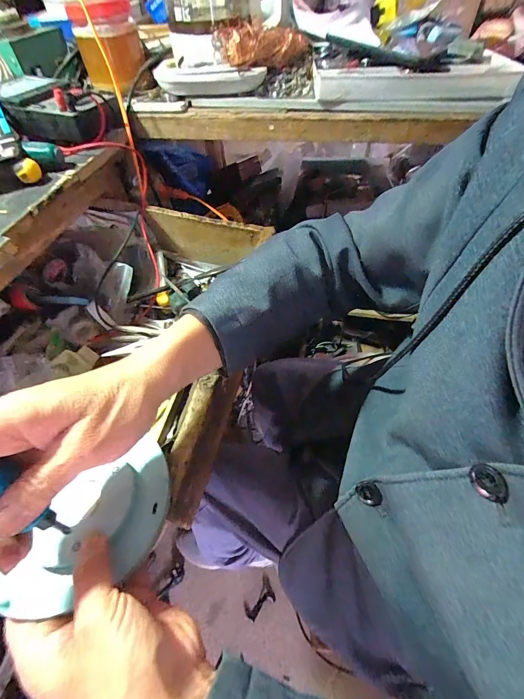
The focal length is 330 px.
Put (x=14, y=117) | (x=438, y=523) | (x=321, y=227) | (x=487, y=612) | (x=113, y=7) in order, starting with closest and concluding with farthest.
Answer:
(x=487, y=612) → (x=438, y=523) → (x=321, y=227) → (x=14, y=117) → (x=113, y=7)

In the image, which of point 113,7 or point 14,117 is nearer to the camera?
point 14,117

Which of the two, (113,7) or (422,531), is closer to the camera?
(422,531)

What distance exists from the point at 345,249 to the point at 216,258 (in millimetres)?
295

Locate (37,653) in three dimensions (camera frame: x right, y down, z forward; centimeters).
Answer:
(-13.3, 18.0, 19.7)

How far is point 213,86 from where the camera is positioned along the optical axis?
481mm

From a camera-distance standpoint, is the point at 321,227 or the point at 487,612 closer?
the point at 487,612

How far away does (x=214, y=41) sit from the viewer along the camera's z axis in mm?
475

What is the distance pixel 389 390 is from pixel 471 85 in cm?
42.0

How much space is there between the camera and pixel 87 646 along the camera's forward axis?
0.182 metres

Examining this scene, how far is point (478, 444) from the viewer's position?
0.664 feet

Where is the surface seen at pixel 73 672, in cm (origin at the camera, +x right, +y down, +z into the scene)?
(-10.4, 17.8, 18.3)

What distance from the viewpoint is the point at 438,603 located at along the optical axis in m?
0.200

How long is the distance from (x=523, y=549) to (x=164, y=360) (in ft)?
0.786

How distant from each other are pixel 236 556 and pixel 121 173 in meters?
0.782

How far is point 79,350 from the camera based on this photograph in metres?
0.456

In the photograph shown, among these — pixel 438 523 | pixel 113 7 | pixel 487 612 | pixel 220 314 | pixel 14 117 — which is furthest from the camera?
pixel 113 7

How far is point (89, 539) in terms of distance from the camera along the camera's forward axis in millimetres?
238

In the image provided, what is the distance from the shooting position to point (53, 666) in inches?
7.50

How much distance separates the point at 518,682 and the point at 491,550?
0.054 metres

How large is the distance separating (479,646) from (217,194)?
0.988 metres

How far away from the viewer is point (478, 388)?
0.636ft

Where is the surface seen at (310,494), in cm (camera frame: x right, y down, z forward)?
(6.3, 18.9, 43.4)
